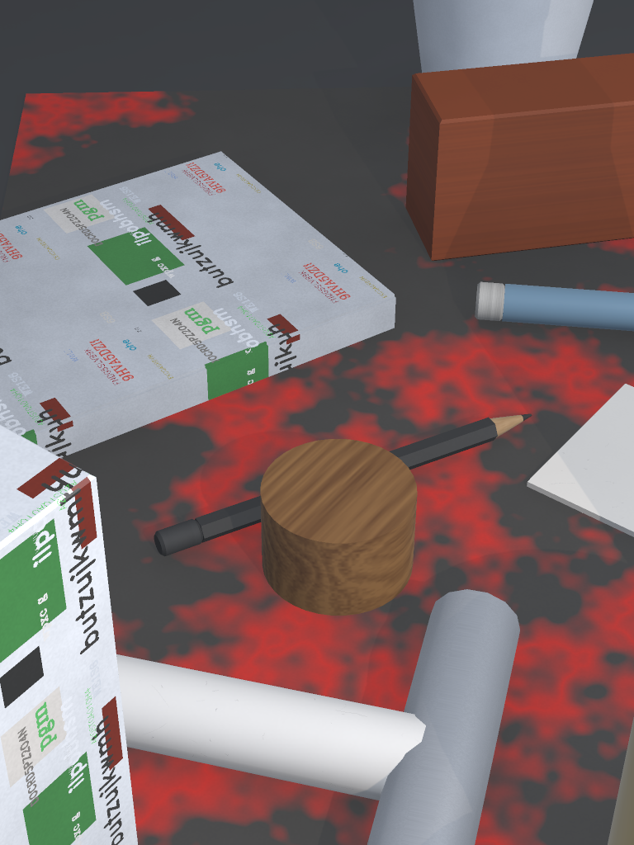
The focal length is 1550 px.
**What is the distance between the camera and the cylinder at (338, 526)? In centimeters, please. Leave out the unit.**
47

**Which object has the greater depth, the point at (391, 370) or the point at (17, 820)?**
point at (391, 370)

**Estimate how far from the lens the point at (328, 320) is. In centimeters, please. Leave out the unit.**
58

**Tell me which of the point at (121, 113) and the point at (300, 519) sits nearer to the lens.**
point at (300, 519)

**what is distance of the point at (260, 311) to the camera
In centimeters, please. Leave out the unit.**
58

**Need depth of the point at (612, 298) from the camera. In centimeters, please. Leave out the unit.**
59

**Estimate the distance that separates the point at (121, 113) and the cylinder at (338, 526). In centimeters, please. Leave out the unit.**
33

